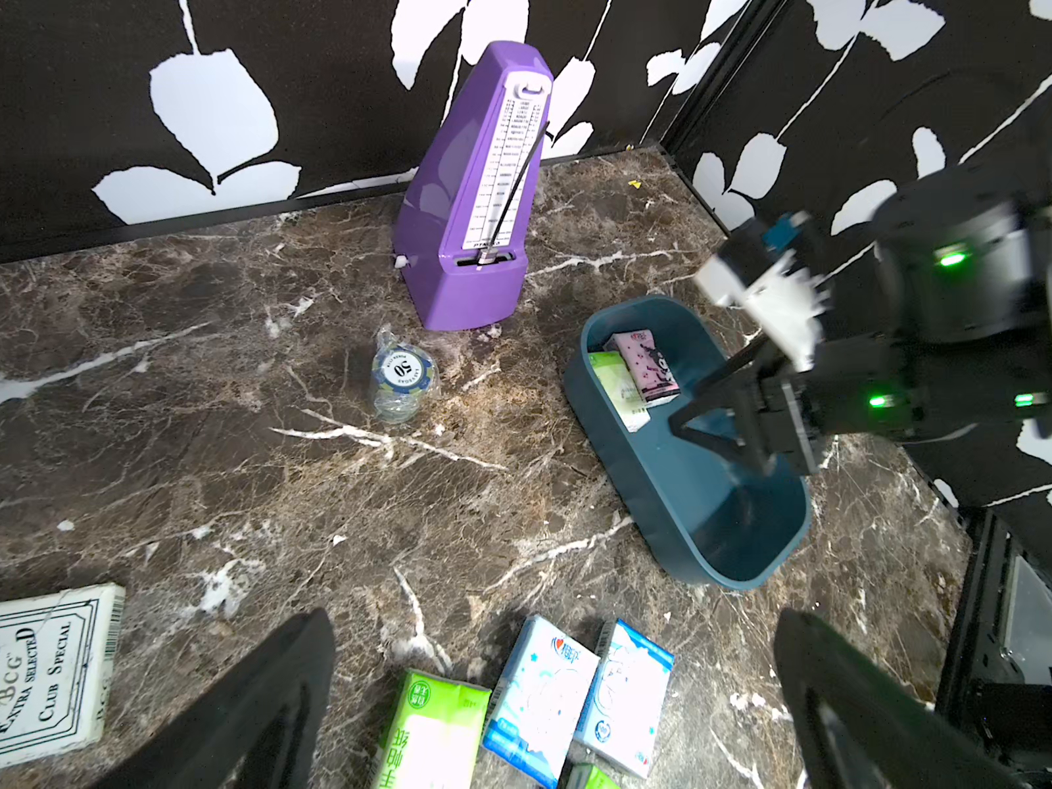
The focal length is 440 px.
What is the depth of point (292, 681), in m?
0.08
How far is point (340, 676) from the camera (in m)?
0.26
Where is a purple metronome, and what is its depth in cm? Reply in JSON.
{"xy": [461, 225], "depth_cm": 33.6}
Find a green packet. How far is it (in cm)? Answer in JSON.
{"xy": [426, 757], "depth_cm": 24.1}
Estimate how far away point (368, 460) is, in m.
0.32
